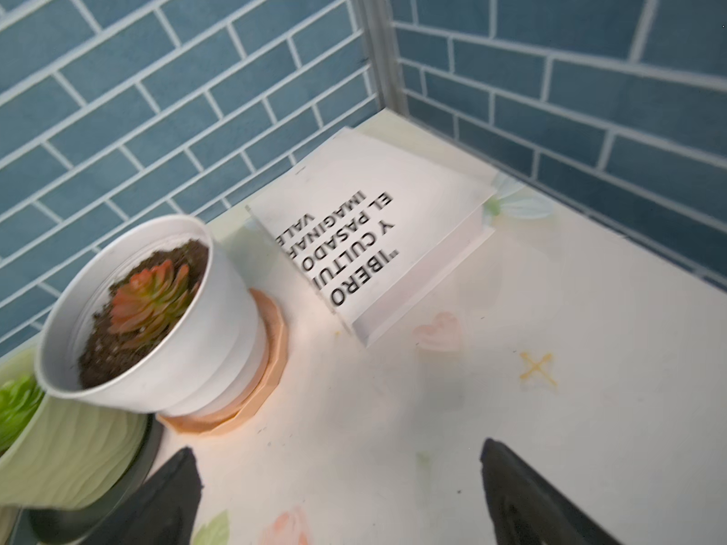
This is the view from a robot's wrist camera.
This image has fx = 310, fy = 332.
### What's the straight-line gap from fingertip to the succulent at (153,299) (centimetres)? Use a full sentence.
The succulent at (153,299) lies roughly 18.1 centimeters from the fingertips.

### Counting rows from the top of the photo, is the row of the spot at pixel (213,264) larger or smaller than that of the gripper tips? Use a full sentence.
The row number is smaller for the spot at pixel (213,264).

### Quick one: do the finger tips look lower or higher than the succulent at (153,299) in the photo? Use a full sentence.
The finger tips are lower in the photo.

